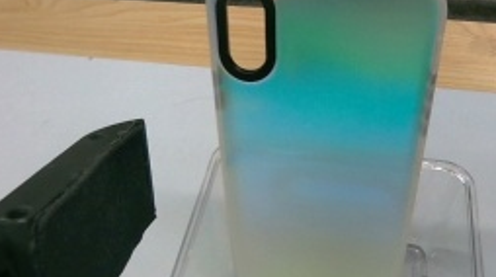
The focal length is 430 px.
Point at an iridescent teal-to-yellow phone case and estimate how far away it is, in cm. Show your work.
Pixel: (323, 114)
Edge pixels: (219, 131), (424, 137)
Apparent size = sqrt((424 - 219)^2 + (137 - 131)^2) = 205 px
Actual size ≈ 7.2 cm
Depth = focal length * actual size / apparent size = 430 * 7.2 / 205 = 15.1 cm
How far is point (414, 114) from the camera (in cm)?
14.1
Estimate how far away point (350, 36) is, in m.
0.131
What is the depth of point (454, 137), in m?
0.255
